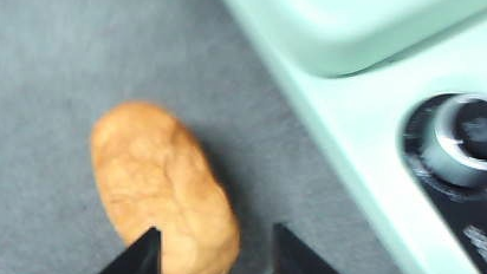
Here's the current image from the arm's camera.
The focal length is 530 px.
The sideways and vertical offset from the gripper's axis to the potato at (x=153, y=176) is 3 cm to the left and 4 cm down.
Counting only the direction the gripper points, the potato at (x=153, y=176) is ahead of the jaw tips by 10 cm.
